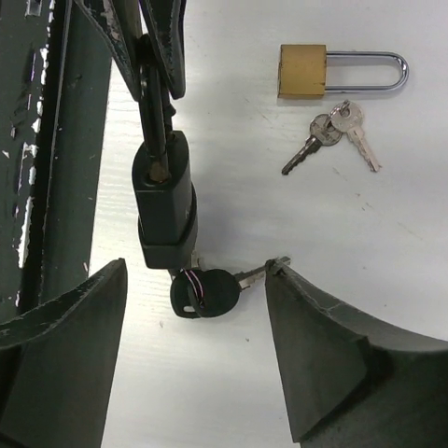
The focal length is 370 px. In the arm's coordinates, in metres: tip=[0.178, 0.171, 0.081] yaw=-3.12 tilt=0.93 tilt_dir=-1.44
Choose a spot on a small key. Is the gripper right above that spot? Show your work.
Small key: pixel (324, 134)
Where the gripper would land: (214, 256)
Error right in the picture ≈ 0.066 m
Error up in the picture ≈ 0.073 m
Picture right, in the arm's axes = (cos(yaw), sin(yaw)) = (cos(-3.12), sin(-3.12)) = (-1.000, -0.022)
Picture up, in the arm's axes = (-sin(yaw), cos(yaw)) = (0.022, -1.000)
Move = error right × picture right + error up × picture up = 0.066 × (-1.000, -0.022) + 0.073 × (0.022, -1.000) = (-0.064, -0.074) m
Goal = tip + move = (0.178, 0.171) + (-0.064, -0.074) = (0.114, 0.097) m
Distance to move = √((-0.064)² + (-0.074)²) = 0.098 m
Lined up (within 0.02 m)? 0.098 ≥ 0.02, so no
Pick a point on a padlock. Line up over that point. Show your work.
Padlock: pixel (303, 63)
Where the gripper would land: (214, 256)
Error right in the picture ≈ 0.052 m
Error up in the picture ≈ 0.112 m
Picture right, in the arm's axes = (cos(yaw), sin(yaw)) = (cos(-3.12), sin(-3.12)) = (-1.000, -0.022)
Picture up, in the arm's axes = (-sin(yaw), cos(yaw)) = (0.022, -1.000)
Move = error right × picture right + error up × picture up = 0.052 × (-1.000, -0.022) + 0.112 × (0.022, -1.000) = (-0.050, -0.113) m
Goal = tip + move = (0.178, 0.171) + (-0.050, -0.113) = (0.128, 0.058) m
Distance to move = √((-0.050)² + (-0.113)²) = 0.124 m
Already lined up (within 0.02 m)? 0.124 ≥ 0.02, so no
